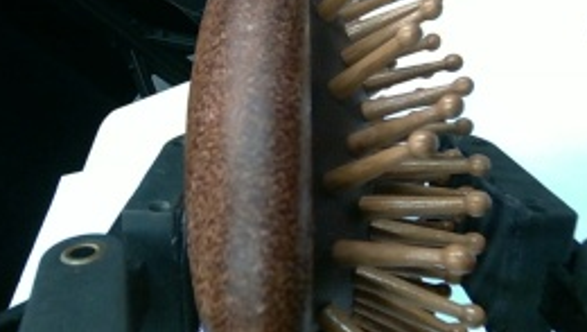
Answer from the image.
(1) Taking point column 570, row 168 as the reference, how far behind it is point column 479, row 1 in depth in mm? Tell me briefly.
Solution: Around 98 millimeters, I think.
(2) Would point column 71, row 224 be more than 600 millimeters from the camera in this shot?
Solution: no
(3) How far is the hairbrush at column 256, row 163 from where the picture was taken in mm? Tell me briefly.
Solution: 61 millimeters, roughly.
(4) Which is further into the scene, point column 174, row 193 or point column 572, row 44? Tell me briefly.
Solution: Point column 572, row 44, I'd say.
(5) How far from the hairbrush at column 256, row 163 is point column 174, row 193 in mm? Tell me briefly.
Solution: approx 27 millimeters
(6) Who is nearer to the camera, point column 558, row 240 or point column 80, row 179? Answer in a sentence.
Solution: It looks like point column 558, row 240 is nearer.
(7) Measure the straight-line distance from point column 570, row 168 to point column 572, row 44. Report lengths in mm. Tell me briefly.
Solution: Straight line: 69 millimeters.
